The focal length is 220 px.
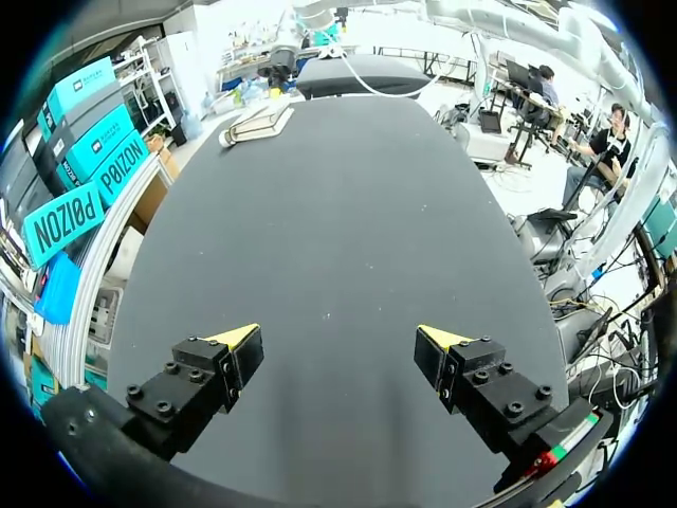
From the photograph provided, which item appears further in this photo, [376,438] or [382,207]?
[382,207]

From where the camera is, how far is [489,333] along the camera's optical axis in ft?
0.682

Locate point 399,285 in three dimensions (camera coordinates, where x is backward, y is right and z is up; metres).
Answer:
(-0.256, 0.072, -0.039)

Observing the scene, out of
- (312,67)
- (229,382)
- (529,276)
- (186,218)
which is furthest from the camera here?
(312,67)

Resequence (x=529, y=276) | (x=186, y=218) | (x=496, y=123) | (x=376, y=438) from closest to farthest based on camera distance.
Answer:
(x=376, y=438), (x=529, y=276), (x=186, y=218), (x=496, y=123)

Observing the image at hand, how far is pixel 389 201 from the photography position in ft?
1.096

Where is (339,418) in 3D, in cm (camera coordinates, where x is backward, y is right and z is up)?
(-17.8, 0.1, -16.5)

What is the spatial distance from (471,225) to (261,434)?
15.28 inches

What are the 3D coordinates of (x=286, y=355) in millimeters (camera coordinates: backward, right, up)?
(-220, -56, -111)

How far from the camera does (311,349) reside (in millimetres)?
222

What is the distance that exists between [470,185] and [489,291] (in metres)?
0.211

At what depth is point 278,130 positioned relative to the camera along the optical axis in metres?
0.512

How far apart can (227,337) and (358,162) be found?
385 mm

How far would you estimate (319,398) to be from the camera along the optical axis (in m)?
0.191

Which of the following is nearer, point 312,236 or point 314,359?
point 314,359

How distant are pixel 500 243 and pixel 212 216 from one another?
0.483 metres

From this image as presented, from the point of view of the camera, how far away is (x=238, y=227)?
33.2 centimetres

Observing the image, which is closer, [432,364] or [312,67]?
[432,364]

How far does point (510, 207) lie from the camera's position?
50.65 inches

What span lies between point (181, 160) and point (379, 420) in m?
3.246

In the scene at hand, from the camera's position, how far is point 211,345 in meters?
0.073

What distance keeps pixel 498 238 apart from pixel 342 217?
0.246 metres

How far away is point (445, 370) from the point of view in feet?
0.244
